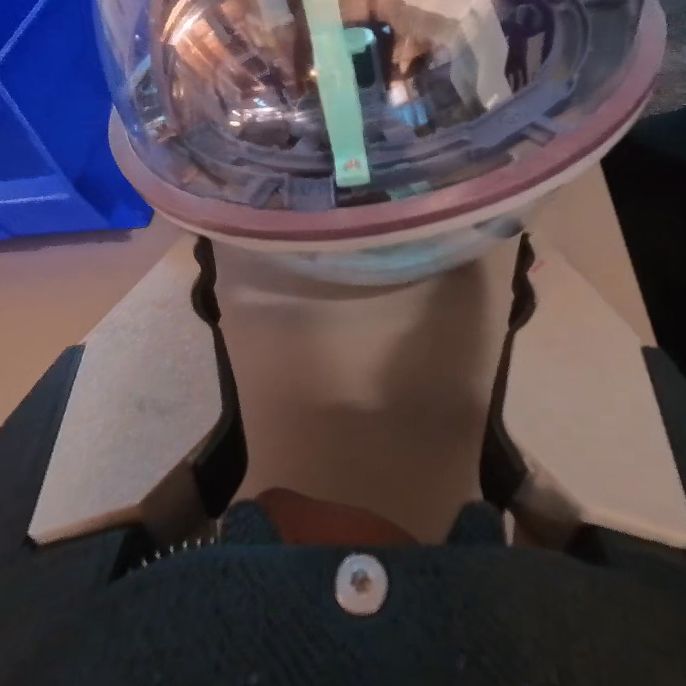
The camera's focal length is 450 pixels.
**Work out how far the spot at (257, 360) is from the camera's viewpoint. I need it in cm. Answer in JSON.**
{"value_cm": 20.0}

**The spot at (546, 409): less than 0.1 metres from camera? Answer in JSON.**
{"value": true}

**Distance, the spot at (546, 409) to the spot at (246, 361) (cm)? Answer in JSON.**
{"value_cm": 14.7}

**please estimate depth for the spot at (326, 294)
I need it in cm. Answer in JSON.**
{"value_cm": 20.2}

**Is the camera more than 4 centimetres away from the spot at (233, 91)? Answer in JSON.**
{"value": true}

